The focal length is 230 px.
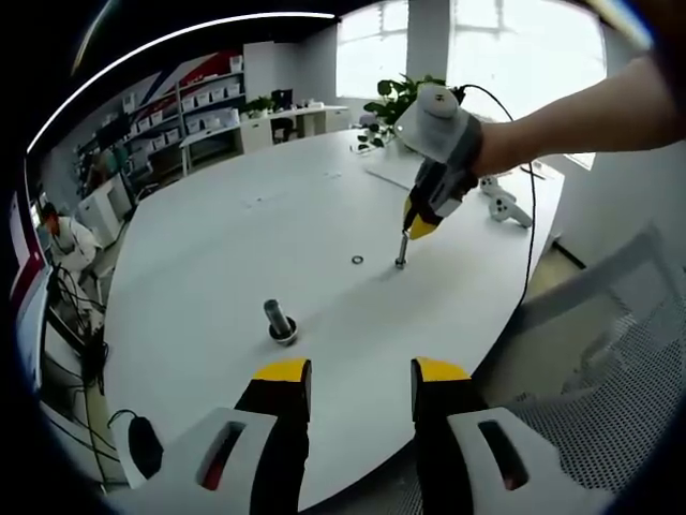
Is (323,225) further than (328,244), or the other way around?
(323,225)

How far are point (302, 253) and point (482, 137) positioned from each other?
332 mm

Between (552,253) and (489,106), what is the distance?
169.3cm

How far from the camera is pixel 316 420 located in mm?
200

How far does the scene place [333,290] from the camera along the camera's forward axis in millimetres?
336

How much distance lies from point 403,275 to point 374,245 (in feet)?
0.28

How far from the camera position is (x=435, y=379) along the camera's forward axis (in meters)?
0.08

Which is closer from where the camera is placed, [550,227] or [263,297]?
[263,297]

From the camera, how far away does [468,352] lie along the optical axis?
257 millimetres

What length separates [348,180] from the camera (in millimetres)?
632

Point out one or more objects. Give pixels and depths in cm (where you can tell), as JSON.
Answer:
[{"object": "potted plant", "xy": [399, 100], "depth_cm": 74.7}, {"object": "large bolt", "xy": [280, 320], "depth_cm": 24.1}, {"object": "spare washer", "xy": [357, 260], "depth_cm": 38.4}, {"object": "threaded stud", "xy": [402, 253], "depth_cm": 35.8}, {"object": "white round table", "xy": [214, 247], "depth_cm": 41.2}, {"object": "mesh chair", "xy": [611, 376]}]

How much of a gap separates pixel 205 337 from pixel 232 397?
105 mm

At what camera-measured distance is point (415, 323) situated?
0.29m

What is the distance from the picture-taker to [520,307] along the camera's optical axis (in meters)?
0.31

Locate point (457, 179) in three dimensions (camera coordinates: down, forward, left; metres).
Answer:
(-0.089, 0.222, -0.110)

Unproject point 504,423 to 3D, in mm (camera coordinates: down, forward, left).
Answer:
(52, 47, -47)

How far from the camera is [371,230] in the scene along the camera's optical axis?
1.469ft

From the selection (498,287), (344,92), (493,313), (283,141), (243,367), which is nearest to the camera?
(243,367)
